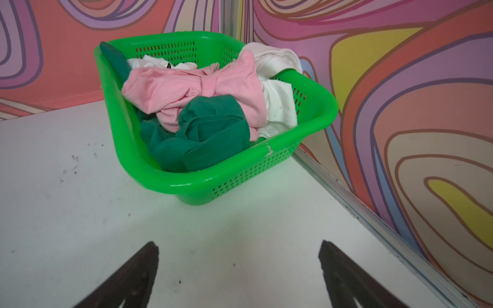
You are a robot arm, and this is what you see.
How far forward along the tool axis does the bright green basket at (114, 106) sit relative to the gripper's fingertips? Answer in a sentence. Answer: To be level with the bright green basket at (114, 106), the gripper must still advance 12.7 centimetres.
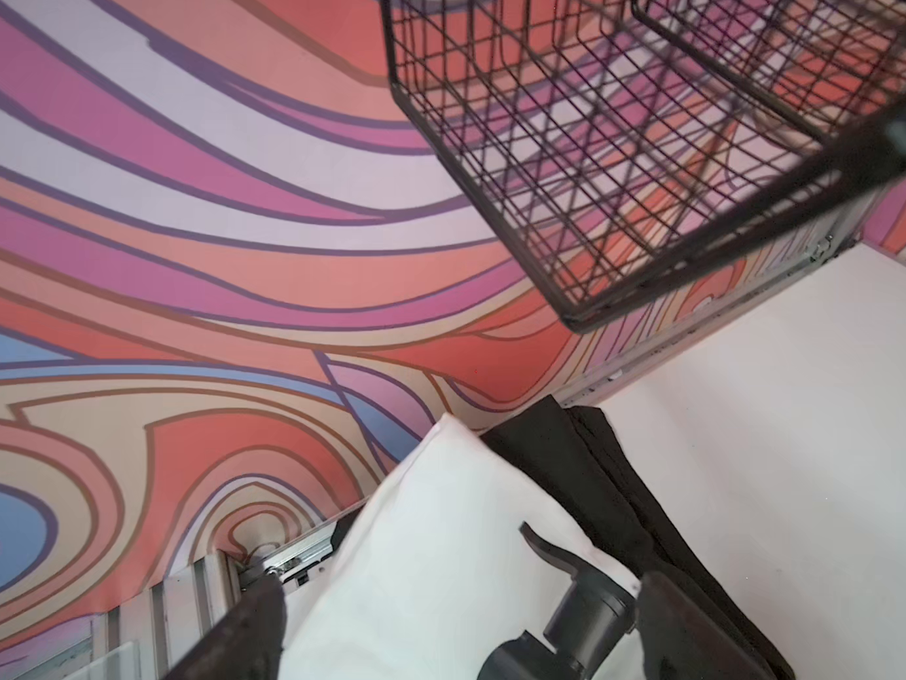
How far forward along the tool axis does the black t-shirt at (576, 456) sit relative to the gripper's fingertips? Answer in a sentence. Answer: To be level with the black t-shirt at (576, 456), the gripper must still advance 19.0 centimetres.
